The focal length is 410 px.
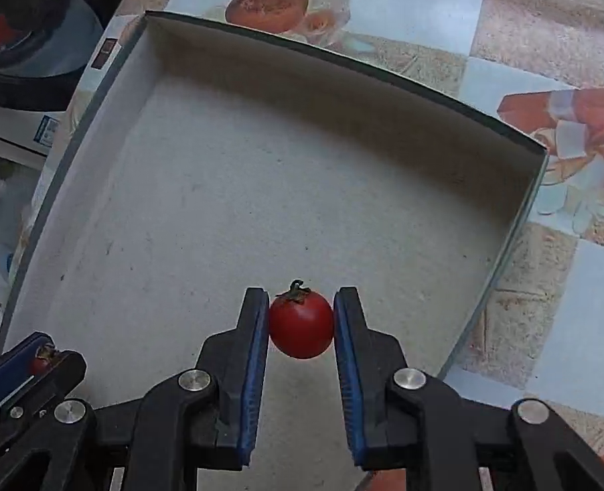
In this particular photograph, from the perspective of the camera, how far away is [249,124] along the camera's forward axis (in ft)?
0.63

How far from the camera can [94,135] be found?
204 mm

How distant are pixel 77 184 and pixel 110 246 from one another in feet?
0.14

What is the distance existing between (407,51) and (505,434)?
162 millimetres

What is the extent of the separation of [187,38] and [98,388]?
0.679 feet

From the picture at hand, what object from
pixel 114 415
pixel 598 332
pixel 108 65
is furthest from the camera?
pixel 108 65

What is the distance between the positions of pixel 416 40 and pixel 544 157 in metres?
0.09

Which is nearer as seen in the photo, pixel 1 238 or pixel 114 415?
pixel 114 415

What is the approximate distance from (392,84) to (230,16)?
12.7 centimetres

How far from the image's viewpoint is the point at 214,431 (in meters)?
0.07

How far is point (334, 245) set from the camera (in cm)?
17.0

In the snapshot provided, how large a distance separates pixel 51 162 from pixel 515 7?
1.022 ft

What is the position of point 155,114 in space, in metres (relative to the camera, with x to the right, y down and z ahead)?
(-0.084, -0.074, 0.217)

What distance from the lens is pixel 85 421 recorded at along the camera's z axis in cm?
6.7

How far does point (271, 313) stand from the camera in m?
0.12

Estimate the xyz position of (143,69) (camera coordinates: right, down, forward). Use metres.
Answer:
(-0.091, -0.099, 0.207)

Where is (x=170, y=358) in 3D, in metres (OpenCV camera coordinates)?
(-0.065, 0.057, 0.192)

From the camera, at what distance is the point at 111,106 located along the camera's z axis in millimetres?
203

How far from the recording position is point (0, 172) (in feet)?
2.53

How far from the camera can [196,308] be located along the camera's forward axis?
19.0cm

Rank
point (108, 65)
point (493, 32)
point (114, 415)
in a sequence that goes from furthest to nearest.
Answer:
point (108, 65)
point (493, 32)
point (114, 415)

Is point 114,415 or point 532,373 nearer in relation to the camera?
point 114,415
